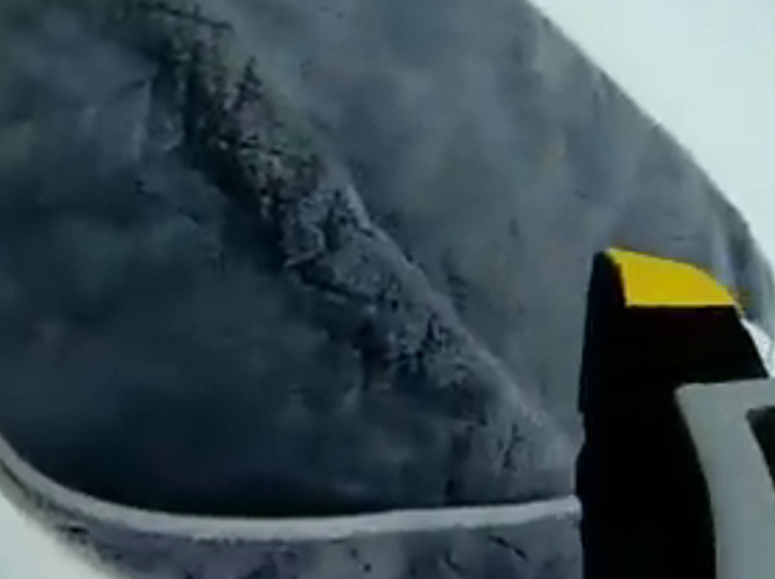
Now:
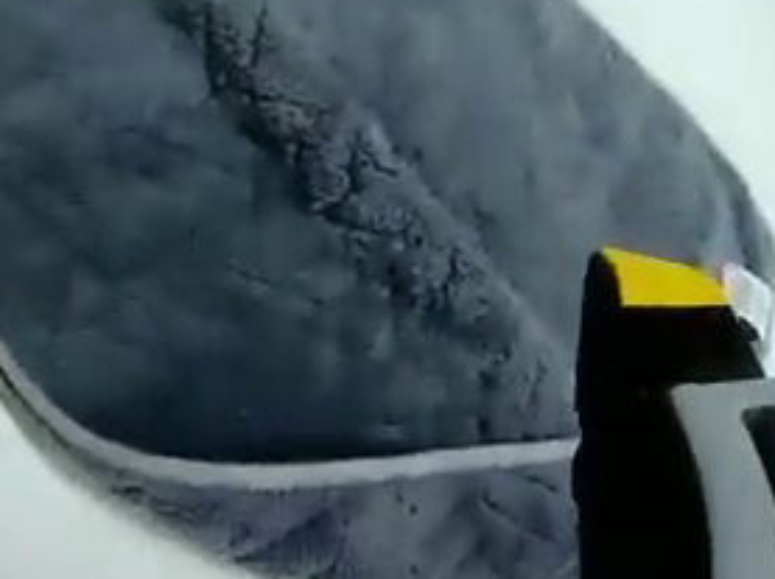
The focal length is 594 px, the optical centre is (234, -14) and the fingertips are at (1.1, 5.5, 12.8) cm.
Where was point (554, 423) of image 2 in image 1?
[527, 487]
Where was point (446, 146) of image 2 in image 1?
[426, 205]
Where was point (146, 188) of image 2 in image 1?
[117, 235]
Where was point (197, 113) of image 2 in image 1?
[172, 160]
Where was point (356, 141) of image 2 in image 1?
[335, 198]
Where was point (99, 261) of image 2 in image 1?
[65, 305]
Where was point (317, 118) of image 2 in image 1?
[297, 170]
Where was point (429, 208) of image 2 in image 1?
[406, 273]
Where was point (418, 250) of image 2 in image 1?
[393, 314]
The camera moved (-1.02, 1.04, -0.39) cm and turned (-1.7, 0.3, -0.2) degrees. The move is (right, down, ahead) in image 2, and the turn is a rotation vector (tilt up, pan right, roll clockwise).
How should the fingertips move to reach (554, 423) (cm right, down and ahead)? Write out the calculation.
Same point in image 1: (527, 487)
Lens distortion: significant, but it mostly cancels in the depth
With the camera's turn undone = (527, 487) rotated by (1.7, -0.3, 0.2) degrees = (515, 457)
Shift in x = 515 − 554 = -39 px
Pixels from centre = 515 − 234 = 281 px
Depth = (focal length × move right − pixels from centre × move ahead) ÷ shift = (594 × (-1.02) − 281 × (-0.39)) ÷ (-39) = (-605.88 − (-109.59)) ÷ (-39) = -496.29 ÷ (-39) = 12.7 cm
Right of the camera ≈ 10.0 cm
Down from the camera ≈ 13.7 cm
From the fingertips = (right, down, depth) − fingertips = (10.0, 13.7, 12.7) − (1.1, 5.5, 12.8) = (8.9, 8.2, -0.1) cm
Between the fingers? no
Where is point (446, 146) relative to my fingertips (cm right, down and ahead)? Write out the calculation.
Same point in image 1: (426, 205)
Lens distortion: too large to triangulate
Depth ≈ 19.4 cm
Right of the camera ≈ 7.4 cm
Down from the camera ≈ 5.6 cm
From the fingertips = (right, down, depth) − fingertips = (7.4, 5.6, 19.4) − (1.1, 5.5, 12.8) = (6.3, 0.1, 6.6) cm
Between the fingers? no
